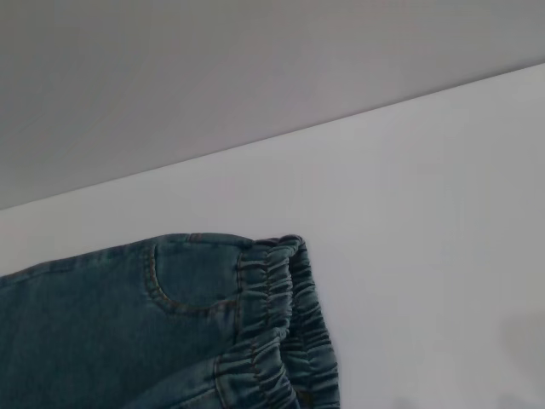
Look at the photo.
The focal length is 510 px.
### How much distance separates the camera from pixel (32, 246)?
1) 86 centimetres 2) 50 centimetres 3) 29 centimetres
2

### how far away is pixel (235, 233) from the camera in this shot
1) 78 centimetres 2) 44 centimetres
2

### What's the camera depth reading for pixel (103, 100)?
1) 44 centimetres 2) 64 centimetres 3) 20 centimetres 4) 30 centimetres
1

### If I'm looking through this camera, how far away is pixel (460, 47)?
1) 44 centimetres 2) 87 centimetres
1

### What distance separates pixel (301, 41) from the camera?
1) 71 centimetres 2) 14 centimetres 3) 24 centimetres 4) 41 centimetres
4

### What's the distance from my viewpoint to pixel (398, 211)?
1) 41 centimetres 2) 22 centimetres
1

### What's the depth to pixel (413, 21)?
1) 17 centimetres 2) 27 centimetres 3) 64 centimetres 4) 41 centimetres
4

